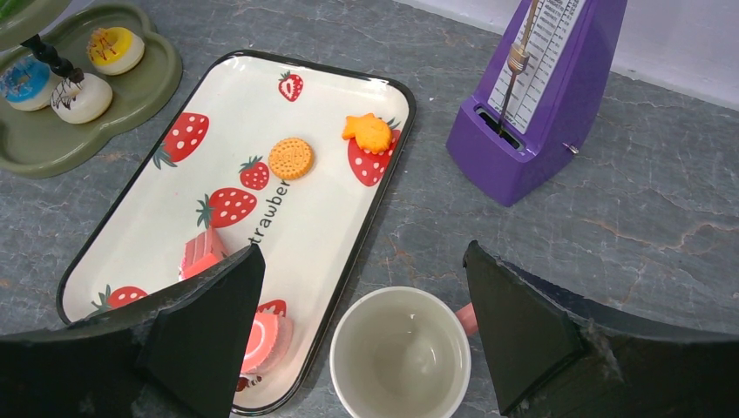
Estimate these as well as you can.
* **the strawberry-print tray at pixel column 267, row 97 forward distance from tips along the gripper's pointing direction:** 0.30 meters
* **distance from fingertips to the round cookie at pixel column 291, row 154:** 0.27 meters
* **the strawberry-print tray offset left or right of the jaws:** 0.12 meters to the left
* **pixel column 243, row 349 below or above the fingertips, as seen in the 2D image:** below
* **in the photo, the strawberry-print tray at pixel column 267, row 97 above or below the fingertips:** above
